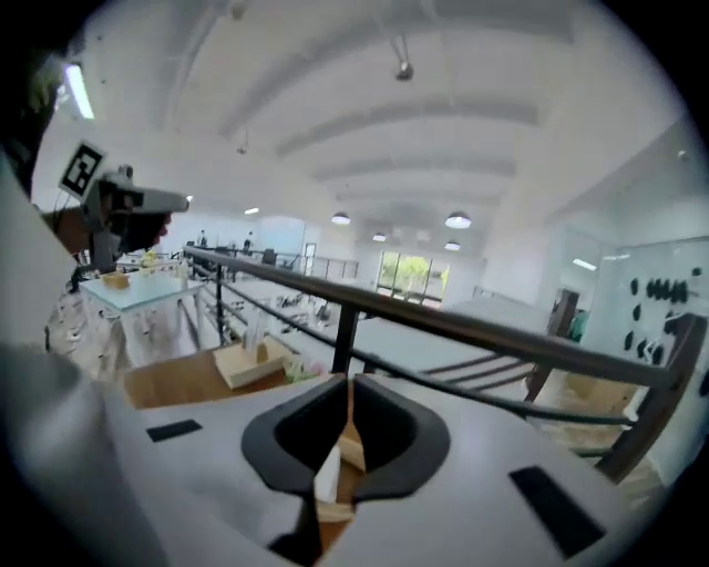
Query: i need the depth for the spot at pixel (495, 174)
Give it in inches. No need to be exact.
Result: 103 in
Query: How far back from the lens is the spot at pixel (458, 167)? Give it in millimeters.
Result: 2976 mm
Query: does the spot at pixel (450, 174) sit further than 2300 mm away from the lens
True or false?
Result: true
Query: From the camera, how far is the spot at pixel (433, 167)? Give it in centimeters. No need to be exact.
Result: 327 cm
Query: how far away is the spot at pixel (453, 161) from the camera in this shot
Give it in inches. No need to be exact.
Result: 111 in
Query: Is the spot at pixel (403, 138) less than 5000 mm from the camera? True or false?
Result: true
